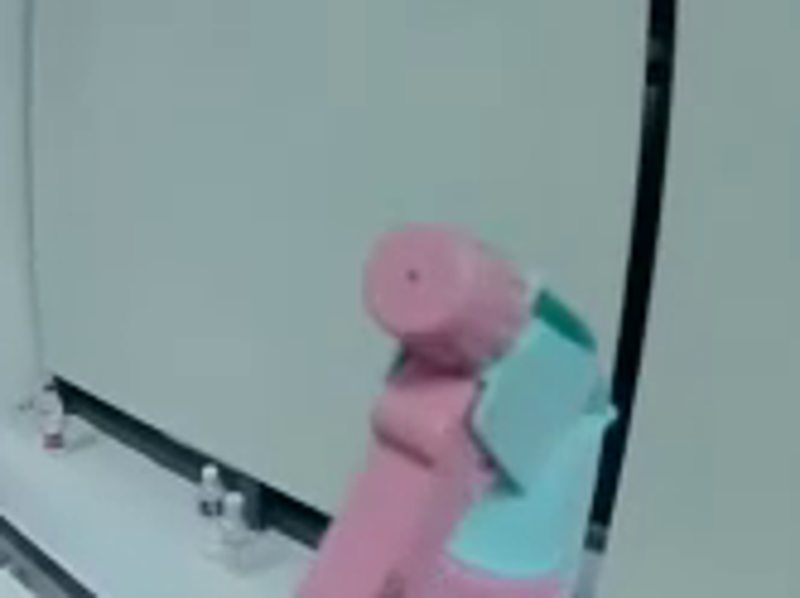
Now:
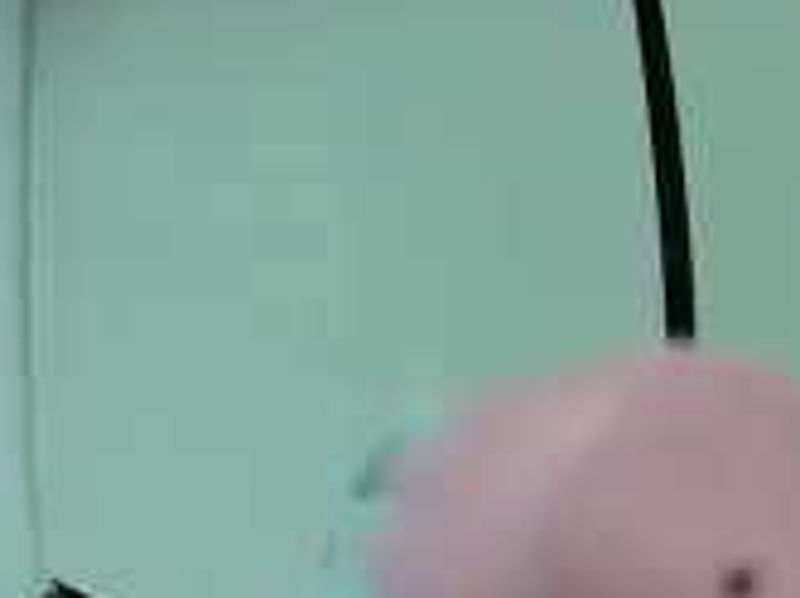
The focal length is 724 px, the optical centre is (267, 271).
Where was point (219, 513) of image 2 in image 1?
[209, 323]
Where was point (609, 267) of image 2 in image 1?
[598, 116]
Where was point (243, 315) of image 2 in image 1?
[241, 140]
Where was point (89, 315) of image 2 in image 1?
[91, 128]
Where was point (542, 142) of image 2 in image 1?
[543, 7]
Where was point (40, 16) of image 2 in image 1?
out of view
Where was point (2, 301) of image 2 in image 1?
[5, 109]
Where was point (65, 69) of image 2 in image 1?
out of view
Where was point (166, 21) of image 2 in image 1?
out of view
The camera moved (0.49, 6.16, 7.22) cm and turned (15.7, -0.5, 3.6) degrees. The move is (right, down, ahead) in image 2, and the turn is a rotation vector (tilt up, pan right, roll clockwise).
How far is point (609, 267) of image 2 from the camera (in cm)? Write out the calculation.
Same point in image 1: (598, 116)
Lens distortion: too large to triangulate
Depth ~ 99.9 cm
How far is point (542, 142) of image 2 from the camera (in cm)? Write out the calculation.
Same point in image 1: (543, 7)
Lens distortion: too large to triangulate
Depth ~ 107.3 cm
